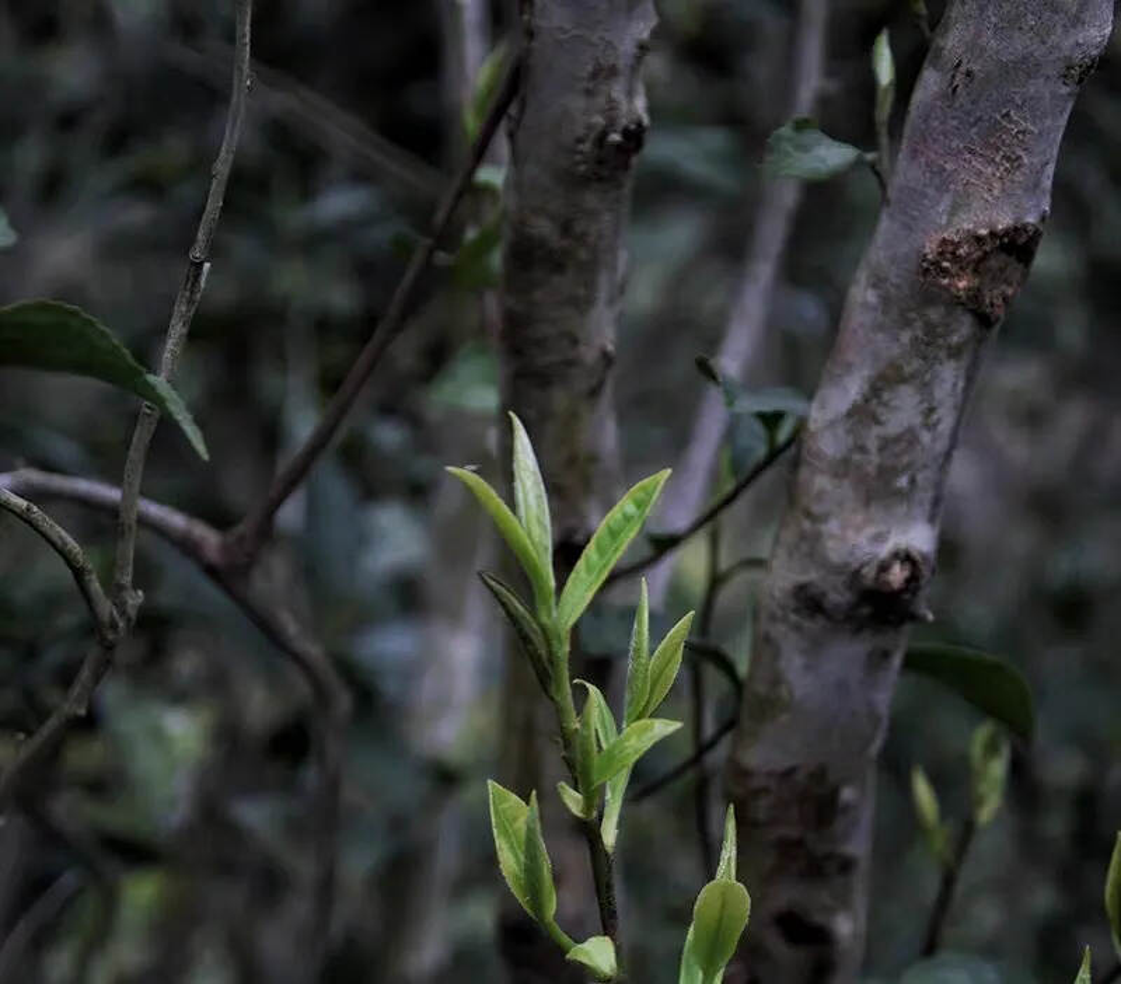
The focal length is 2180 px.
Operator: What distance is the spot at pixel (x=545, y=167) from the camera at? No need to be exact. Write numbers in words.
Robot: fifty-eight centimetres
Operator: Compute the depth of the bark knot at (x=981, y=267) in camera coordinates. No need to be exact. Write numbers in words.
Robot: fifty-four centimetres
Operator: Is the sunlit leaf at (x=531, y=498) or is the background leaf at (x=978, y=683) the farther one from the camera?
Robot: the background leaf
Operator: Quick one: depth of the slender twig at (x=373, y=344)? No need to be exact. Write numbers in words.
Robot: sixty-three centimetres
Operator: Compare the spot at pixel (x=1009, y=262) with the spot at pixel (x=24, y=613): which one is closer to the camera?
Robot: the spot at pixel (x=1009, y=262)
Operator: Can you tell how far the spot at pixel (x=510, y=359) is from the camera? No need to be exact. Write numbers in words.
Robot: sixty-two centimetres
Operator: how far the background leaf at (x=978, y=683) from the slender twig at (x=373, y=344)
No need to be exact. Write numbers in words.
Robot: twenty centimetres
